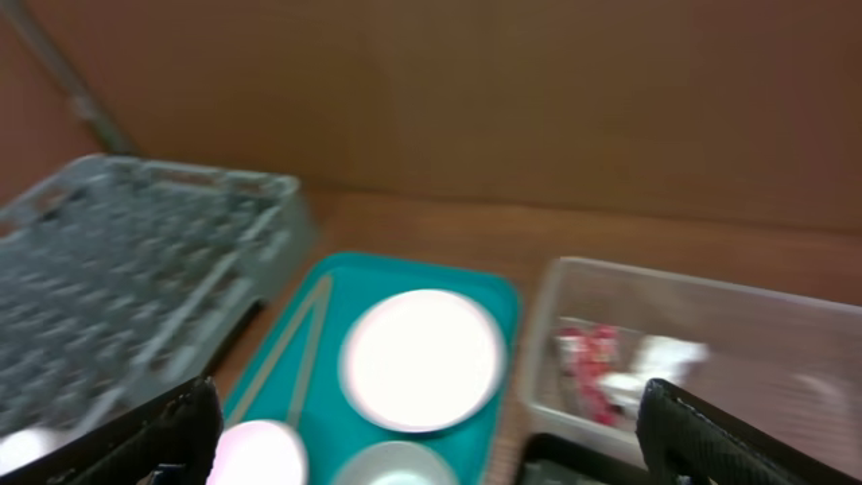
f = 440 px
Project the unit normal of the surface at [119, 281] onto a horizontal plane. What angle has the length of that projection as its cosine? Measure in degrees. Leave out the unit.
72
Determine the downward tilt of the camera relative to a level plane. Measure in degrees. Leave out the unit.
45
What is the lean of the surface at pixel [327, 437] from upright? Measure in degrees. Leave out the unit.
89
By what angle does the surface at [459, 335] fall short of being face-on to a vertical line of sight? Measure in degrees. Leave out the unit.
12
